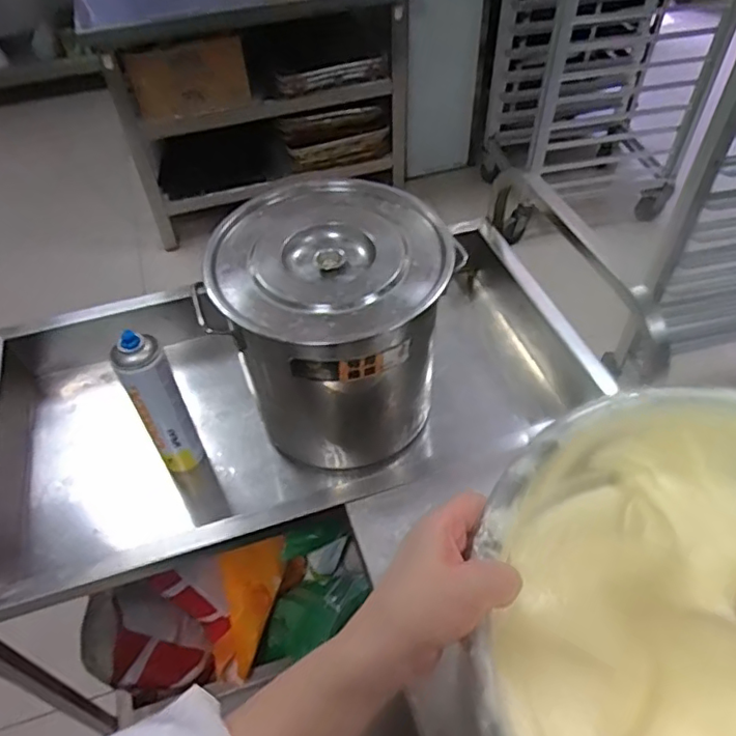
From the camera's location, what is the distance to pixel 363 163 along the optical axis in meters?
2.453

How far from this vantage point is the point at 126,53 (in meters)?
2.056

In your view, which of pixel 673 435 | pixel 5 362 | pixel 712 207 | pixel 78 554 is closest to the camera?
pixel 673 435

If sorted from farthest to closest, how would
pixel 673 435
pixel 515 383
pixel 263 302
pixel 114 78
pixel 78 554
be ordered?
pixel 114 78 → pixel 515 383 → pixel 78 554 → pixel 263 302 → pixel 673 435

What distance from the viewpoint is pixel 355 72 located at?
225.5cm

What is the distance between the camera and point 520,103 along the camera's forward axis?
8.264ft

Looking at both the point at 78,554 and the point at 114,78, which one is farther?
the point at 114,78

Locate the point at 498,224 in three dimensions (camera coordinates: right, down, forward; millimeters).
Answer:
(248, -274, 1163)

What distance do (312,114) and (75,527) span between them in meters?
1.882

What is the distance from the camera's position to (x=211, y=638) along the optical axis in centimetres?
116.7

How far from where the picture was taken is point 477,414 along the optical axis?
1.065 m

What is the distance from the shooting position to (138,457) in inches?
42.10

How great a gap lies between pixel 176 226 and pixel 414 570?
233.0 centimetres

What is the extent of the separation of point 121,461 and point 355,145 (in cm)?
176.1

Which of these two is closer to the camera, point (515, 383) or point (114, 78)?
point (515, 383)

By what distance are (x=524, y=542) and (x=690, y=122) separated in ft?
7.105

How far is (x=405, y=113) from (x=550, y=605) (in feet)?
7.546

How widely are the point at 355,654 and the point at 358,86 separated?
7.592ft

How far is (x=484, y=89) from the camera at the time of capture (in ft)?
8.358

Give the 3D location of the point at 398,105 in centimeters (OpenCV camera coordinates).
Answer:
(12.0, -103.3, 239.4)

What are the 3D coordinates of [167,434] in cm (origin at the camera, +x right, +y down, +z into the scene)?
(-28.2, 9.4, 85.6)

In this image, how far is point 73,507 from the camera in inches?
34.53

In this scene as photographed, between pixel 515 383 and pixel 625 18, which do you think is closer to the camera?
pixel 515 383
